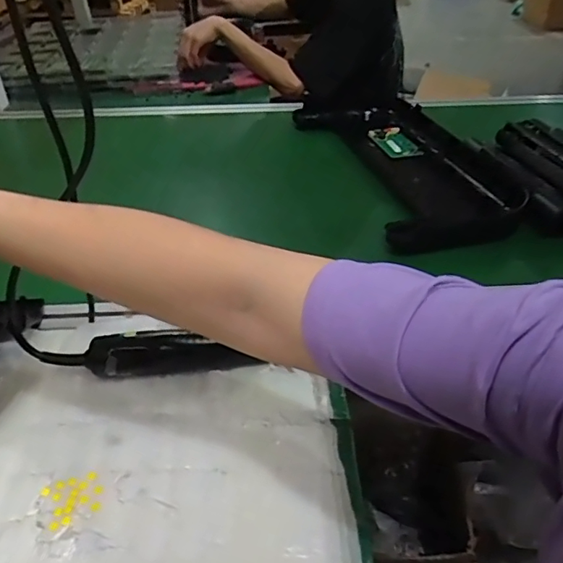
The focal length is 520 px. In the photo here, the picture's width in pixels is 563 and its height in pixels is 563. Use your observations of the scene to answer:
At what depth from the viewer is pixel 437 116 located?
1023mm

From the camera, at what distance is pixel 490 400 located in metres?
0.248

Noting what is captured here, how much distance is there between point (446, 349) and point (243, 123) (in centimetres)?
85.6

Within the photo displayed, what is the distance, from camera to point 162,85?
117.2cm

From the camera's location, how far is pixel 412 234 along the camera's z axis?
63.8 cm

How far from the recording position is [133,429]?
43.9 cm

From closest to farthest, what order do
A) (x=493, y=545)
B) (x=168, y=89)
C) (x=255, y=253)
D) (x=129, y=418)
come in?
(x=255, y=253), (x=129, y=418), (x=493, y=545), (x=168, y=89)

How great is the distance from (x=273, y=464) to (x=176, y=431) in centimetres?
8.6

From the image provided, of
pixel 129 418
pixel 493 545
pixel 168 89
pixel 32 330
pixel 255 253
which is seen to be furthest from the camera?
pixel 168 89

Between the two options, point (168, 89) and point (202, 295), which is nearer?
point (202, 295)

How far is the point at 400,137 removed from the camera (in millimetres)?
892

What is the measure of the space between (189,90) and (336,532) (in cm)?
103.3

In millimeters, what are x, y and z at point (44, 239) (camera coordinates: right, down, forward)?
(-159, -28, 350)

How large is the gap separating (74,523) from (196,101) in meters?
0.914

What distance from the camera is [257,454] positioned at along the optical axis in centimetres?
42.0

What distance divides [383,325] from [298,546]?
7.32 inches

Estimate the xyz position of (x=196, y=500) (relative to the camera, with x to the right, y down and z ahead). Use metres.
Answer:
(-0.064, 0.164, 0.392)

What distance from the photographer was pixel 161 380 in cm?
48.4

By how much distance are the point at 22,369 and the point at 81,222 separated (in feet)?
0.729

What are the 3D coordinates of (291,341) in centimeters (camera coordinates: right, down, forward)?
(0.6, 3.7, 32.0)

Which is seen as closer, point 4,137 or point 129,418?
point 129,418

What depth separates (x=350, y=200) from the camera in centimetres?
86.6

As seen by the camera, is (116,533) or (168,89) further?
(168,89)
